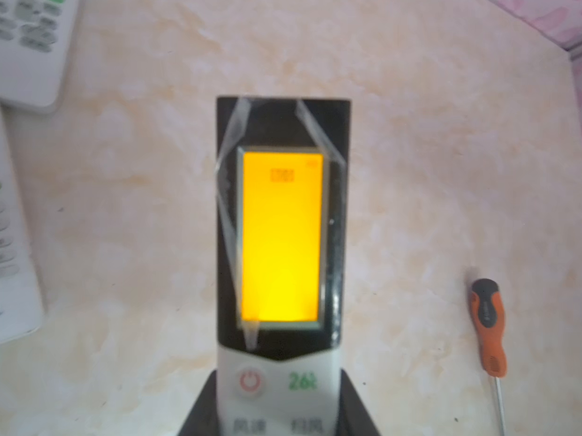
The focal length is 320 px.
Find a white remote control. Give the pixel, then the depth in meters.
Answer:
(279, 239), 0.066 meters

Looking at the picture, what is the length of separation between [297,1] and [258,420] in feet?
1.195

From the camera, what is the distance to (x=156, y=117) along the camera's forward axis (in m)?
0.242

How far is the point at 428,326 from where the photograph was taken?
0.353m

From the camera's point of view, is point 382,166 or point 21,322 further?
point 382,166

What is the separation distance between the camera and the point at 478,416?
0.370m

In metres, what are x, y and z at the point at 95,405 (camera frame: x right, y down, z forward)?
(-0.126, 0.113, 0.200)

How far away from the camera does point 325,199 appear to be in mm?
67

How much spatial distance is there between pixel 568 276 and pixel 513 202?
0.160 meters

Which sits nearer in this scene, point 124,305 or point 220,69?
point 124,305

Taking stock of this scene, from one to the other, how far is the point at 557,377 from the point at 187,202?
0.539m

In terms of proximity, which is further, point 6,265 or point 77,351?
point 77,351

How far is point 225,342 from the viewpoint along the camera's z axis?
6.7cm

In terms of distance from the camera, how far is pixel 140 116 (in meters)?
0.236

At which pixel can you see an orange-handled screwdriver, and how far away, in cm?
(488, 321), 36.8 cm

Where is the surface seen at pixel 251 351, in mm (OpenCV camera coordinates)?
(-9, 27, 69)

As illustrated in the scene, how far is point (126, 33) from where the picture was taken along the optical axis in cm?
23.9

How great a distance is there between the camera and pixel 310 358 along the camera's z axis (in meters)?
0.071

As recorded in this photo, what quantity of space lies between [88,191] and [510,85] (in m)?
0.606
